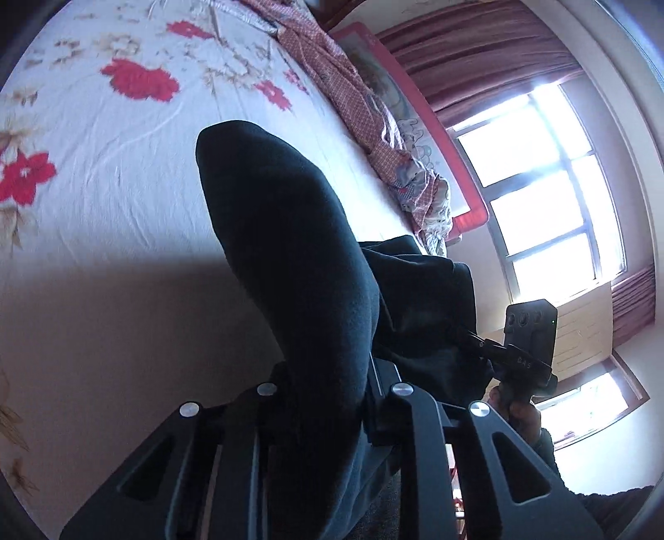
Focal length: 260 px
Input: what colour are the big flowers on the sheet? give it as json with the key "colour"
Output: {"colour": "red"}
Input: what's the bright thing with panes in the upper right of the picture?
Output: it's a window.
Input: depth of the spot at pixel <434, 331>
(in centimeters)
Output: 21.9 cm
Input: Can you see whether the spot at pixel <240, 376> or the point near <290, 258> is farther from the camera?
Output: the spot at pixel <240, 376>
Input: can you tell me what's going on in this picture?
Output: a gripper is holding a piece of dark fabric over a bed with a flowered sheet, while a hand holds another handheld device on the right near some windows.
